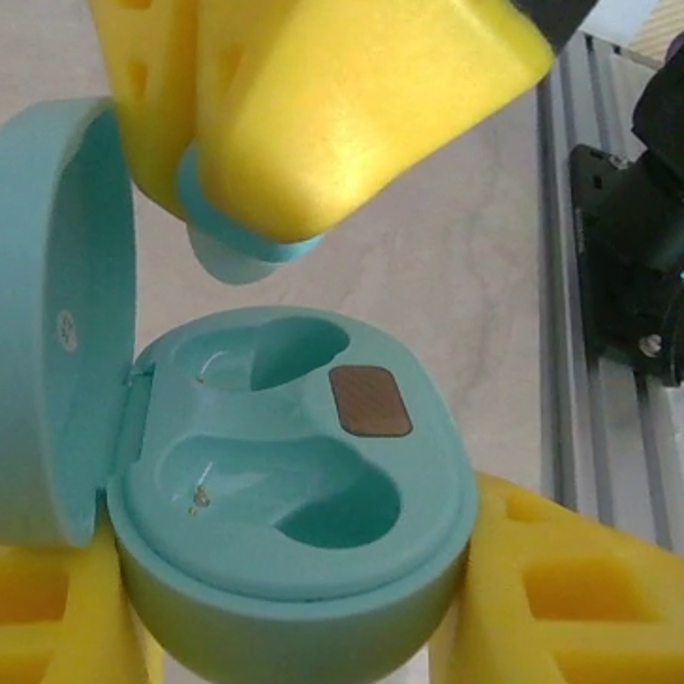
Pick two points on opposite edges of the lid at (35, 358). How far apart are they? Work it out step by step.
Actual size ≈ 4.1 cm
Opposite edges: (35, 106), (35, 545)
Size in pixels = 545 - 106 = 439 px
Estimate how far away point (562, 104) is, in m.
0.605
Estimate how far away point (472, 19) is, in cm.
7.3
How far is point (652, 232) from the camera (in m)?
0.442
